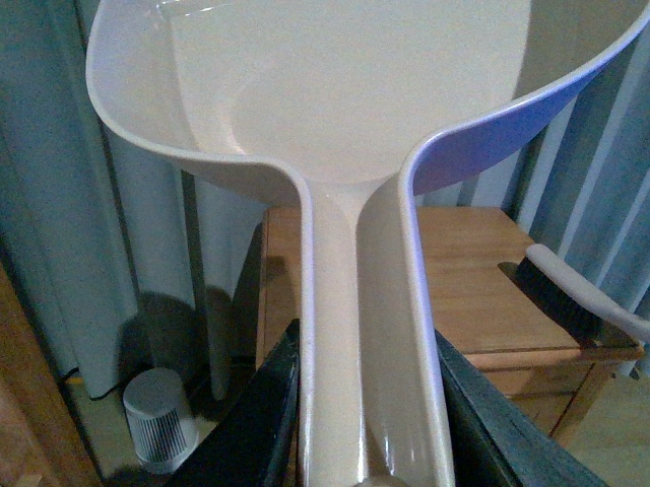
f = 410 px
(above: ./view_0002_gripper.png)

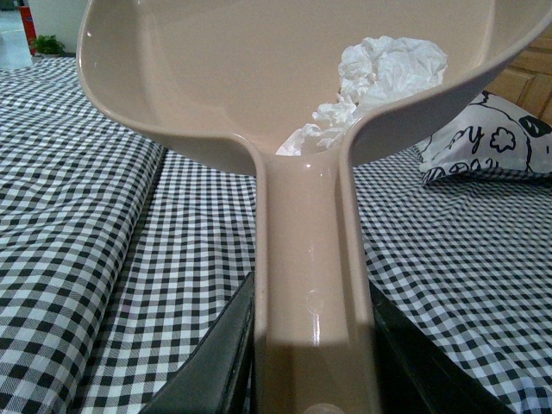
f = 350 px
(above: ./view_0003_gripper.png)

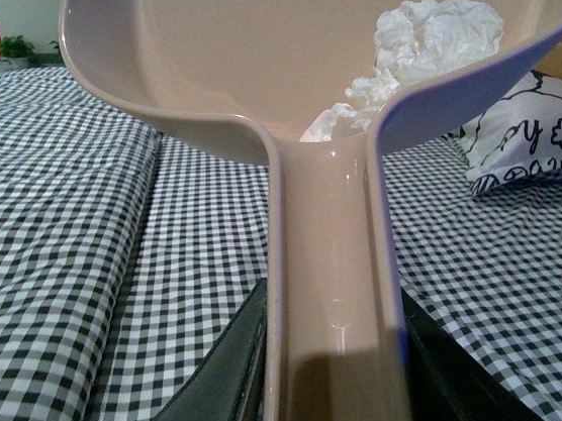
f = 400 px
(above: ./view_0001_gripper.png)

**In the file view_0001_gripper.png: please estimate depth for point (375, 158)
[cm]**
9.0 cm.

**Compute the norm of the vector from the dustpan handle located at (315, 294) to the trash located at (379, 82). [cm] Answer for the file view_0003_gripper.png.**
11.5 cm.

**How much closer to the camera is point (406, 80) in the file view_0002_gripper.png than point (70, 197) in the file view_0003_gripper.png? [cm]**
32.0 cm.

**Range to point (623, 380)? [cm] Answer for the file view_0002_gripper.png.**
112.5 cm.

